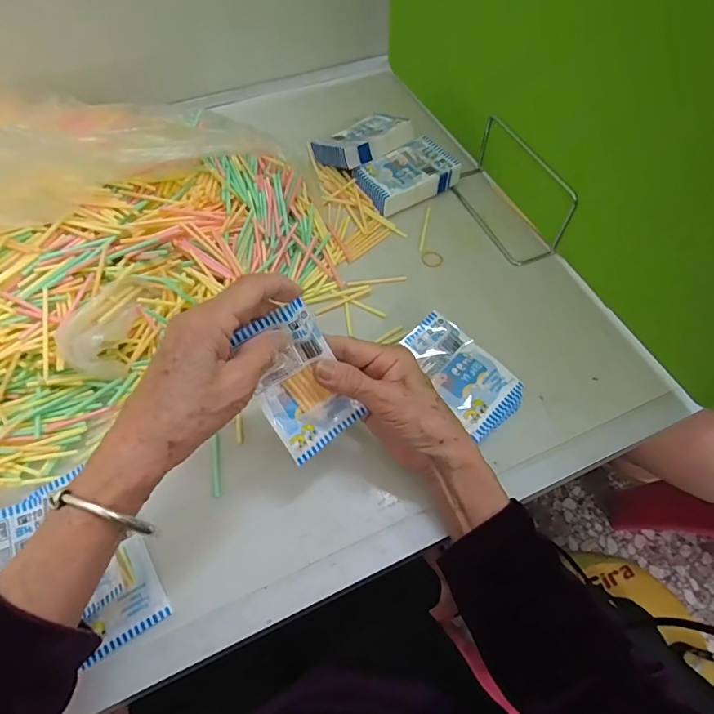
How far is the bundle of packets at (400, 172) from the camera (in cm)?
54.6
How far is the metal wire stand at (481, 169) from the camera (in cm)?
50.3
